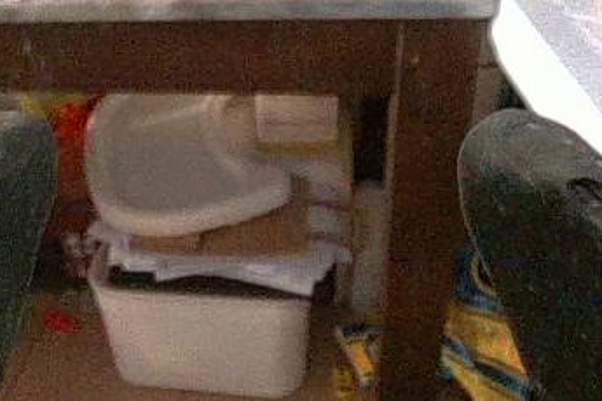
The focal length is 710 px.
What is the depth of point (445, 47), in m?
0.557
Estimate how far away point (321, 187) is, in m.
1.113
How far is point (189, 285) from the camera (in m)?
1.013
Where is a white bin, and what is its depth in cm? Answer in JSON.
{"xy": [175, 340], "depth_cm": 105.4}
